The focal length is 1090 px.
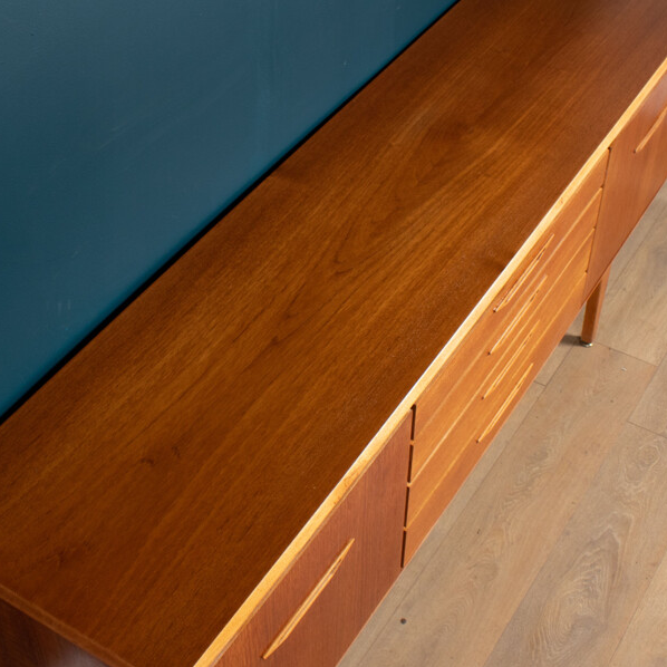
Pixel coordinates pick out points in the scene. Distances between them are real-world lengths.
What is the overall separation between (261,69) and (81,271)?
44 cm

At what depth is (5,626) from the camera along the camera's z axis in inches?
49.2

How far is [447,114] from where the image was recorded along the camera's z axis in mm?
1868

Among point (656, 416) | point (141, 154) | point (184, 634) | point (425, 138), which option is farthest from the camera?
point (656, 416)

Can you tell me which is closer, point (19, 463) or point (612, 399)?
point (19, 463)

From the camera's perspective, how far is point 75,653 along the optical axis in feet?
3.88

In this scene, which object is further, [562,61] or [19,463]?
[562,61]

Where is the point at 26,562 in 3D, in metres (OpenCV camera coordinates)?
(-0.35, 0.26, 1.21)

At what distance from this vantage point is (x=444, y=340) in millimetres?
1463

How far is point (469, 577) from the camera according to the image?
1.97m

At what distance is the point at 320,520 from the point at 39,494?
0.34 m

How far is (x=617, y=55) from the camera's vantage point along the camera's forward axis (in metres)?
2.03

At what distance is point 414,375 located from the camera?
1.42m

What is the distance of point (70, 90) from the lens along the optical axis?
49.9 inches

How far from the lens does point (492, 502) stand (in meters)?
2.08

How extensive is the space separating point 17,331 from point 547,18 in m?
1.28

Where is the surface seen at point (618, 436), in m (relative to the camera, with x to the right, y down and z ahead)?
(0.57, 0.21, 2.21)

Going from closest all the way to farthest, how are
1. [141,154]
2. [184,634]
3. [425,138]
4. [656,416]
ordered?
1. [184,634]
2. [141,154]
3. [425,138]
4. [656,416]

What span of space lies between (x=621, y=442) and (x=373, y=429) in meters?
1.00

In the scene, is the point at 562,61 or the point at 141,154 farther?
the point at 562,61

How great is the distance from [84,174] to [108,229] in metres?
0.11

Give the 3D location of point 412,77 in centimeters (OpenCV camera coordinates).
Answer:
(14, -46, 195)

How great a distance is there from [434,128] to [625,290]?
88cm
